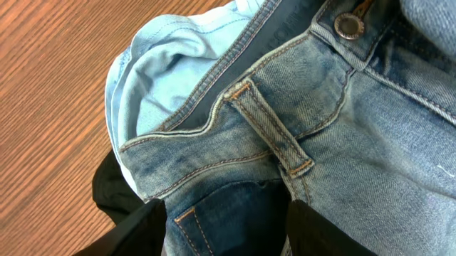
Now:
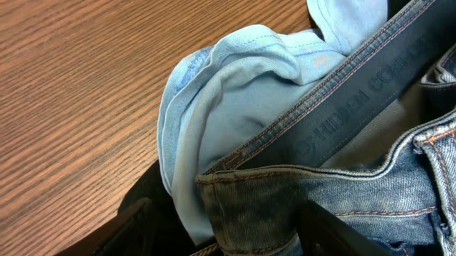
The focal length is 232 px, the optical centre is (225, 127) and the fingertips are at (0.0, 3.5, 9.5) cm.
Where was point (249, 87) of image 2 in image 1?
[172, 69]
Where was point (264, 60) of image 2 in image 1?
[171, 45]
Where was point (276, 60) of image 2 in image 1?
[183, 43]
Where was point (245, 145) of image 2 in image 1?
[167, 120]
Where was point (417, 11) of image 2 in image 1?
out of view
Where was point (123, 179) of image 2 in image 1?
[97, 160]
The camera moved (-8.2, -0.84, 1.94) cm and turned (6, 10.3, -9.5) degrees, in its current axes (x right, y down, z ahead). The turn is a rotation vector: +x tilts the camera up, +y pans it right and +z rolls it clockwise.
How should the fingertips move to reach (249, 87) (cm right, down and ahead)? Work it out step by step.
In image 1: (172, 69)
Lens distortion: small
Corrected for the turn = (172, 69) rotated by (-6, -10.3, 9.5) degrees = (137, 80)
Disparity in x = 137 - 249 = -112 px
Pixels from centre = 137 - 225 = -88 px
Depth = (focal length × move right - pixels from centre × move ahead) / disparity = (232 × (-8.2) - (-88) × 1.94) / (-112) = (-1902.4 - (-170.72)) / (-112) = -1731.68 / (-112) = 15.5 cm
Right of the camera = (x - centre x) × depth / focal length = (249 - 225) × 15.5 / 232 = 1.6 cm
Down from the camera = (y - centre y) × depth / focal length = (87 - 127) × 15.5 / 232 = -2.7 cm
Offset = (right, down, depth) - fingertips = (1.6, -2.7, 15.5) - (0.0, 3.5, 9.5) = (1.6, -6.2, 6.0) cm
If I closed now, would that point be between the fingertips? no
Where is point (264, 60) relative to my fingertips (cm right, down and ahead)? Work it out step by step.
In image 1: (171, 45)
Lens distortion: small
Corrected for the turn = (171, 45) rotated by (-6, -10.3, 9.5) degrees = (140, 56)
Disparity in x = 140 - 264 = -124 px
Pixels from centre = 140 - 225 = -85 px
Depth = (focal length × move right - pixels from centre × move ahead) / disparity = (232 × (-8.2) - (-85) × 1.94) / (-124) = (-1902.4 - (-164.9)) / (-124) = -1737.5 / (-124) = 14.0 cm
Right of the camera = (x - centre x) × depth / focal length = (264 - 225) × 14.0 / 232 = 2.4 cm
Down from the camera = (y - centre y) × depth / focal length = (60 - 127) × 14.0 / 232 = -4.0 cm
Offset = (right, down, depth) - fingertips = (2.4, -4.0, 14.0) - (0.0, 3.5, 9.5) = (2.4, -7.5, 4.5) cm
If I closed now, would that point be between the fingertips? no
